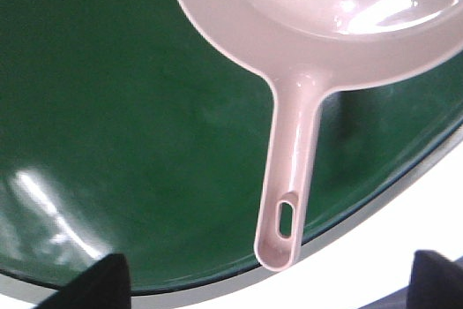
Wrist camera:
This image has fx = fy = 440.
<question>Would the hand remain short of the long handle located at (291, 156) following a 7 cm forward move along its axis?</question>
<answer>yes</answer>
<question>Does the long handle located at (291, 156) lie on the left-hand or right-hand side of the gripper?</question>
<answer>right</answer>
